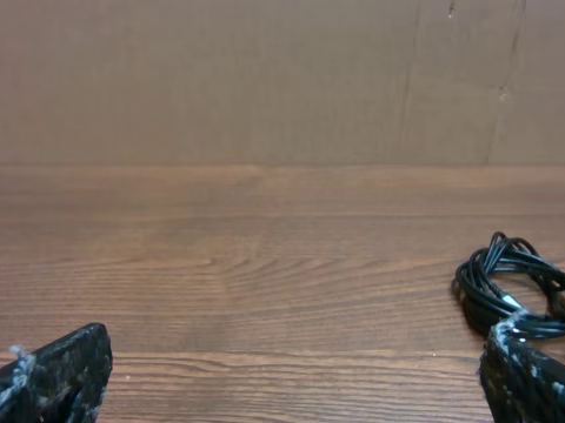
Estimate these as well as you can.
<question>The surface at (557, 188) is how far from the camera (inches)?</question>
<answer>It's 20.5in away.</answer>
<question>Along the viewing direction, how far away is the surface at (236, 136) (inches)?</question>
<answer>I'd estimate 23.7in.</answer>
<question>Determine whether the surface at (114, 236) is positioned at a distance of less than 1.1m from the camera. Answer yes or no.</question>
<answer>yes</answer>
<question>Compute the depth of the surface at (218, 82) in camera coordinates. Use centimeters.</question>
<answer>I'd estimate 56.4cm.</answer>
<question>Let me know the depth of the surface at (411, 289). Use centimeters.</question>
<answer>Its depth is about 35.6cm.</answer>
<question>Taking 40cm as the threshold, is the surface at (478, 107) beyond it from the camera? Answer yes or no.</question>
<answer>yes</answer>
